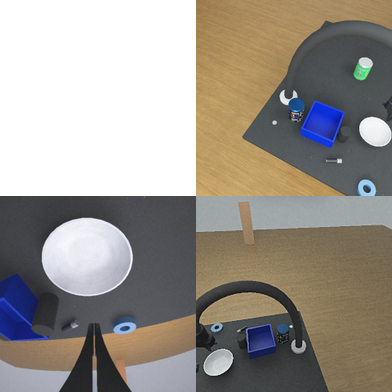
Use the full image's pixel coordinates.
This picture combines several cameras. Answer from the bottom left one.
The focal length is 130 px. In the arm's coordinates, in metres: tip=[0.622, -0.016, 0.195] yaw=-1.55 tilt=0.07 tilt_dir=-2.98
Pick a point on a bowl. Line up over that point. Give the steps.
Bowl: at (87, 257)
Going straight down, the gripper lands at: (92, 253)
Gap right in the picture: about -0.009 m
Gap up in the picture: about -0.008 m
Picture right, in the arm's axes = (cos(yaw), sin(yaw)) = (cos(-1.55), sin(-1.55)) = (0.021, -1.000)
Picture up, in the arm's axes = (-sin(yaw), cos(yaw)) = (1.000, 0.021)
Move = gap right * picture right + gap up * picture up = -0.009 * (0.021, -1.000) + (-0.008) * (1.000, 0.021) = (-0.008, 0.009) m
New position = tip + move = (0.622, -0.016) + (-0.008, 0.009) = (0.614, -0.007) m
Length of the move = sqrt((-0.008)^2 + 0.009^2) = 0.012 m
Lined up to begin with (within 0.02 m)? 0.012 < 0.02, so yes
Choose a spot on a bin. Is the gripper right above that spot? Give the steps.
Bin: at (4, 314)
Going straight down, the gripper lands at: (92, 253)
Gap right in the picture: about -0.271 m
Gap up in the picture: about -0.174 m
Picture right, in the arm's axes = (cos(yaw), sin(yaw)) = (cos(-1.55), sin(-1.55)) = (0.021, -1.000)
Picture up, in the arm's axes = (-sin(yaw), cos(yaw)) = (1.000, 0.021)
Move = gap right * picture right + gap up * picture up = -0.271 * (0.021, -1.000) + (-0.174) * (1.000, 0.021) = (-0.180, 0.267) m
New position = tip + move = (0.622, -0.016) + (-0.180, 0.267) = (0.442, 0.251) m
Length of the move = sqrt((-0.180)^2 + 0.267^2) = 0.322 m
Lined up (within 0.02 m)? 0.322 >= 0.02, so no
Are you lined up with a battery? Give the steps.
Battery: at (70, 326)
Going straight down, the gripper lands at: (92, 253)
Gap right in the picture: about -0.067 m
Gap up in the picture: about -0.221 m
Picture right, in the arm's axes = (cos(yaw), sin(yaw)) = (cos(-1.55), sin(-1.55)) = (0.021, -1.000)
Picture up, in the arm's axes = (-sin(yaw), cos(yaw)) = (1.000, 0.021)
Move = gap right * picture right + gap up * picture up = -0.067 * (0.021, -1.000) + (-0.221) * (1.000, 0.021) = (-0.222, 0.062) m
New position = tip + move = (0.622, -0.016) + (-0.222, 0.062) = (0.400, 0.046) m
Length of the move = sqrt((-0.222)^2 + 0.062^2) = 0.230 m
Lined up (within 0.02 m)? 0.230 >= 0.02, so no
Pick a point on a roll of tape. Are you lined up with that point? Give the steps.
Roll of tape: at (124, 323)
Going straight down, the gripper lands at: (92, 253)
Gap right in the picture: about 0.087 m
Gap up in the picture: about -0.204 m
Picture right, in the arm's axes = (cos(yaw), sin(yaw)) = (cos(-1.55), sin(-1.55)) = (0.021, -1.000)
Picture up, in the arm's axes = (-sin(yaw), cos(yaw)) = (1.000, 0.021)
Move = gap right * picture right + gap up * picture up = 0.087 * (0.021, -1.000) + (-0.204) * (1.000, 0.021) = (-0.202, -0.091) m
New position = tip + move = (0.622, -0.016) + (-0.202, -0.091) = (0.420, -0.107) m
Length of the move = sqrt((-0.202)^2 + (-0.091)^2) = 0.222 m
Lined up (within 0.02 m)? 0.222 >= 0.02, so no
